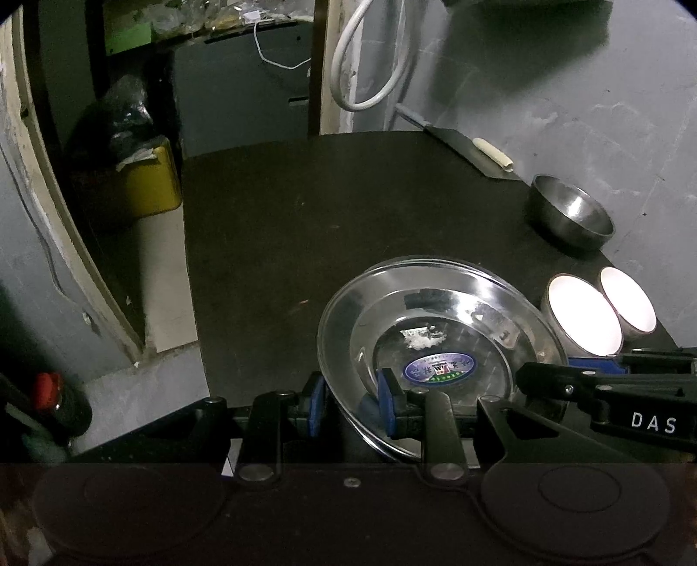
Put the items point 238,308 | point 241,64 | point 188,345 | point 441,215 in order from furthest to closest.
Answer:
point 188,345
point 241,64
point 441,215
point 238,308

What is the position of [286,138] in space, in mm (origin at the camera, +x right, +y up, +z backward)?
(-227, 525, -1000)

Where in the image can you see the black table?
(304,227)

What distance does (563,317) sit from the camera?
0.220 m

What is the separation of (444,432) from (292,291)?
0.198m

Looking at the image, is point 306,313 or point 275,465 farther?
point 306,313

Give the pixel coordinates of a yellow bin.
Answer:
(147, 183)

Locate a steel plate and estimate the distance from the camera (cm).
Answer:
[435, 330], 20.7 cm

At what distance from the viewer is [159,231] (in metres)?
1.312

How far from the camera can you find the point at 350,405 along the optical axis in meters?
0.142

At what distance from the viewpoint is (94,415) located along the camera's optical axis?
75.6cm

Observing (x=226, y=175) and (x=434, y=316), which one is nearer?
(x=434, y=316)

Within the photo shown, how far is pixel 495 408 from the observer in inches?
3.23

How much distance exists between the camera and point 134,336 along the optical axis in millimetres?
863

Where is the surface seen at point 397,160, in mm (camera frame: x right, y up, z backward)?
(61, 185, -425)

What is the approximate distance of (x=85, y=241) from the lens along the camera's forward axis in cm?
62.3

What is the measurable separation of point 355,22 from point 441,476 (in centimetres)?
61.0

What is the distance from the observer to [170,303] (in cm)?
107.4

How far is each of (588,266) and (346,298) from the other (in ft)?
1.076

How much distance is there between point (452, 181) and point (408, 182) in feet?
0.221
